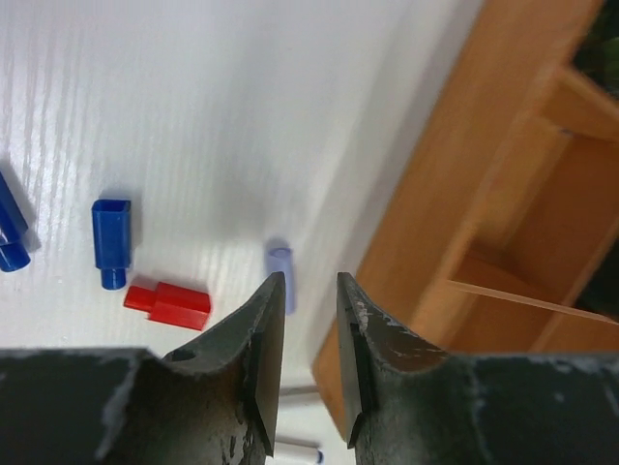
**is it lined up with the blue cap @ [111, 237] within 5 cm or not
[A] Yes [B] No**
[B]

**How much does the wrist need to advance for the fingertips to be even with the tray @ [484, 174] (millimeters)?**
21 mm.

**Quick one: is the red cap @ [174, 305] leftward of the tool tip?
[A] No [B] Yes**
[B]

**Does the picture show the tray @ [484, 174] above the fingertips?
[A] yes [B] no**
[A]

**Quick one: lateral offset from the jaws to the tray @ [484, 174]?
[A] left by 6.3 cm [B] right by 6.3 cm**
[B]

